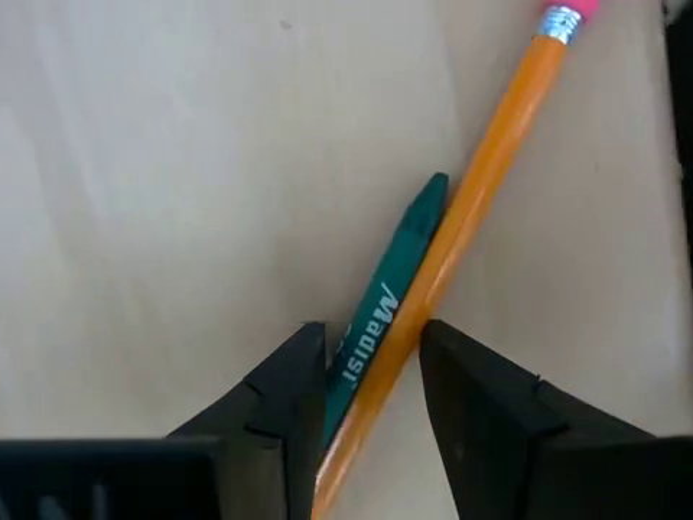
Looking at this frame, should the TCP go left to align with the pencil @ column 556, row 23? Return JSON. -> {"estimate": false}
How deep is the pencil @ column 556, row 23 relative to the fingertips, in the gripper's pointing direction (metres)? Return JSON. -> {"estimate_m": 0.013}
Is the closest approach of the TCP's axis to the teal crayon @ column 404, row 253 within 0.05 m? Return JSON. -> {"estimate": true}
